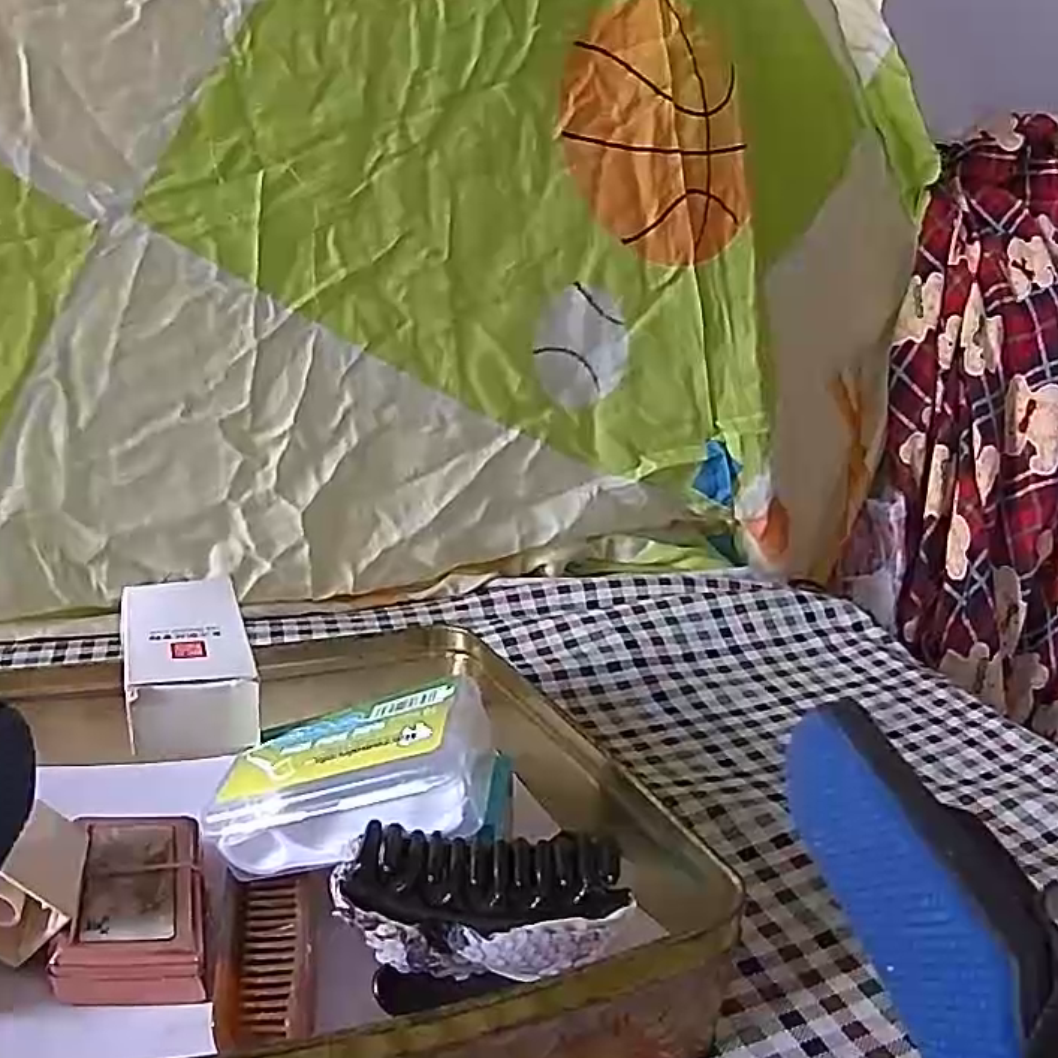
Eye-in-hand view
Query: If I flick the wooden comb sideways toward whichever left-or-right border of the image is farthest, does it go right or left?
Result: right
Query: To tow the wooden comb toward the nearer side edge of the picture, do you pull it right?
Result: no
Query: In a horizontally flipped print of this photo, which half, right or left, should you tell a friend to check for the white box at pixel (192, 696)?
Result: right
